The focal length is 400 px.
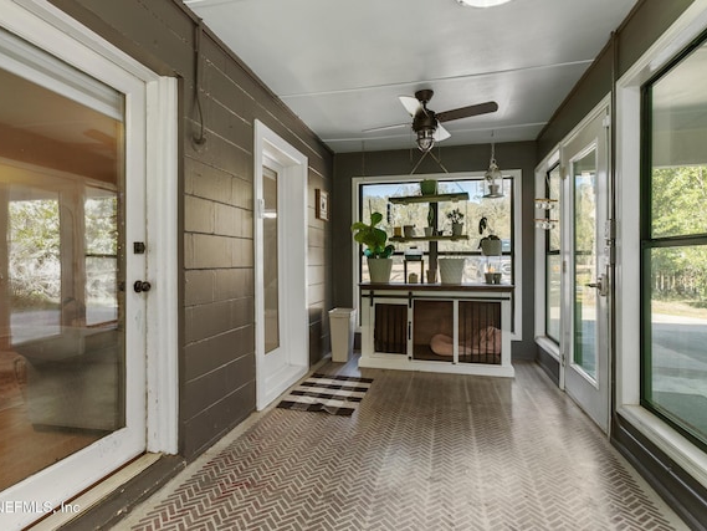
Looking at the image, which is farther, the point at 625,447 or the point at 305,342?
the point at 305,342

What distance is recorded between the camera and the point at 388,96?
10.8 feet

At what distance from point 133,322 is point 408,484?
1.59 meters

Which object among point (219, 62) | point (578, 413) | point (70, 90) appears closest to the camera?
point (70, 90)

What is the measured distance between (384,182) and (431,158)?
608mm

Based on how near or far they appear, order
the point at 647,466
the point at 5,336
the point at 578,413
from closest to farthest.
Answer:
1. the point at 5,336
2. the point at 647,466
3. the point at 578,413

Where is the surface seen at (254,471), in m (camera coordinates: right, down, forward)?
(-0.53, 1.09, 2.12)

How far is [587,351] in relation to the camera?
3.06m

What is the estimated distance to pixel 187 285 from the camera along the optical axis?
7.09 feet

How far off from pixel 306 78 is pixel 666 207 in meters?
2.39

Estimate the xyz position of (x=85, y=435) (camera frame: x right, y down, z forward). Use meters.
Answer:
(-1.19, 0.76, 1.76)

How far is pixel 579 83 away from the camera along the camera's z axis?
119 inches

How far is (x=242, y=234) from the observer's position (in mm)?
2804

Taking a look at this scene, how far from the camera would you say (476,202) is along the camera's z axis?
4.72 metres

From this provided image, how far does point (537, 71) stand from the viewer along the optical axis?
2.88m

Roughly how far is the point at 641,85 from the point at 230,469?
3.05 m

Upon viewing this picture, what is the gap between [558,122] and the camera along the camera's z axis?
3.64 meters

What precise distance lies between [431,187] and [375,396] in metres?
2.15

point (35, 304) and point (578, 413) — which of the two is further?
point (578, 413)

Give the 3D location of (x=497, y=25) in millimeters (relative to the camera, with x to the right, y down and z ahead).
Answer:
(809, -1351, 2307)

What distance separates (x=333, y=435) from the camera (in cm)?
257

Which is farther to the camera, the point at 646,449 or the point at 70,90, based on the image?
the point at 646,449

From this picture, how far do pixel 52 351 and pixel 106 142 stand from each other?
97 centimetres
